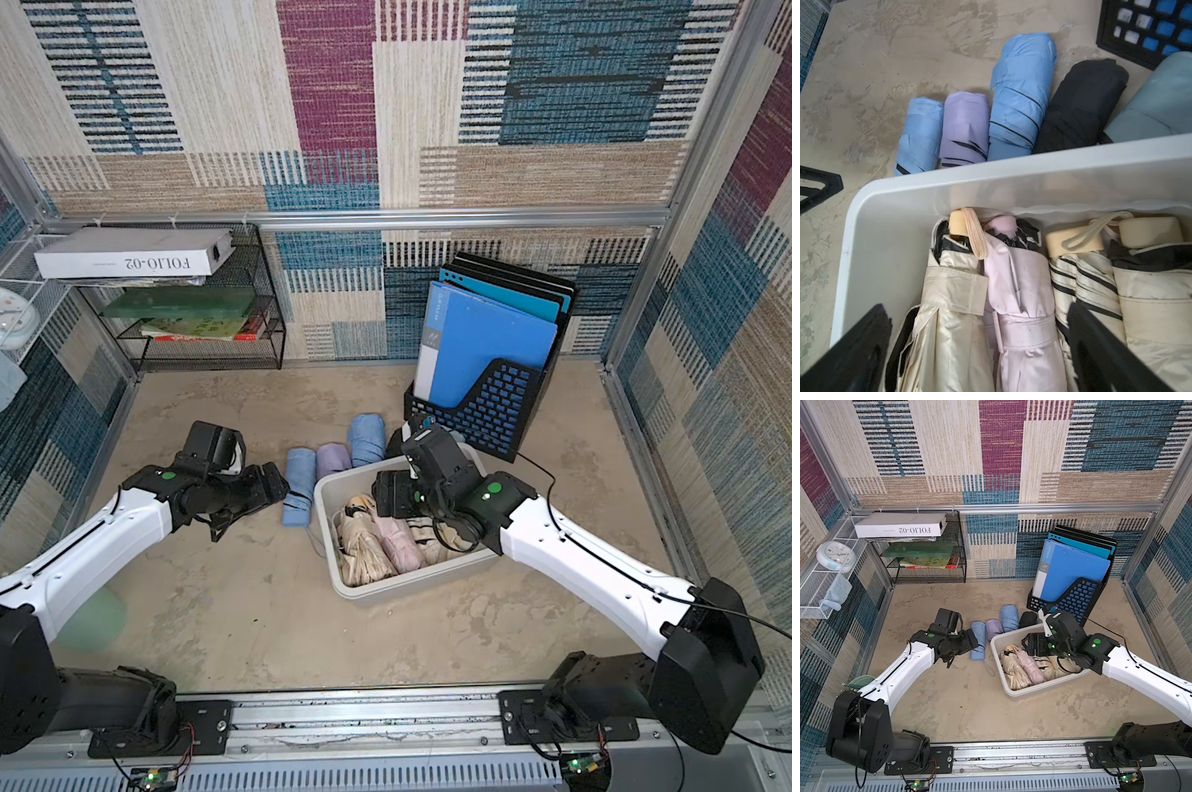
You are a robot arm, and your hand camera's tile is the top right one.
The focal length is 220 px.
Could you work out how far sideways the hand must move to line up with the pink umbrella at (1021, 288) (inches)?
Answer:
right: 1.5 inches
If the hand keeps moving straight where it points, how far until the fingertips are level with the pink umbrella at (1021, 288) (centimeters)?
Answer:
roughly 7.9 centimeters
